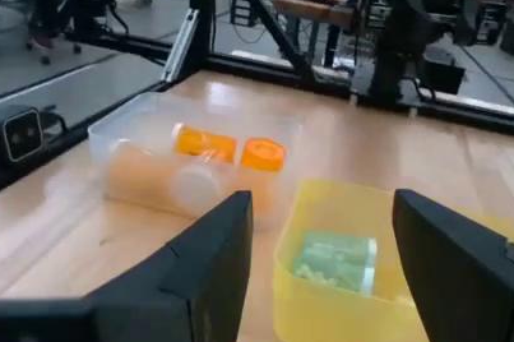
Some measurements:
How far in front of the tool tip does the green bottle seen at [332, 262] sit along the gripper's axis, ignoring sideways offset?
~181 millimetres
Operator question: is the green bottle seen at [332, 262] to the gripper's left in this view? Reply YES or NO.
NO
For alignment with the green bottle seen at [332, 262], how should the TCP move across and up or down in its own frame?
right: 23 millimetres, down: 154 millimetres
